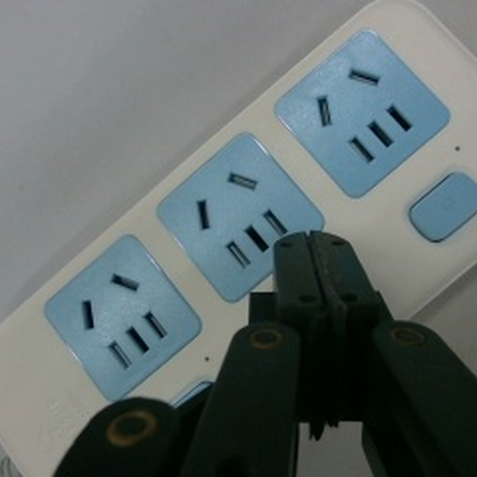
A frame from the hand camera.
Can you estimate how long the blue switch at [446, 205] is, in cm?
around 1.8 centimetres

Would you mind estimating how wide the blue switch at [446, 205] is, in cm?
around 1.2 centimetres

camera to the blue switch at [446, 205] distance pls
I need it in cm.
around 10.8 centimetres

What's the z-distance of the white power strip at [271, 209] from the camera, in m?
around 0.114 metres

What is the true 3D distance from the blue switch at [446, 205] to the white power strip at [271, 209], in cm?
around 4.4 centimetres

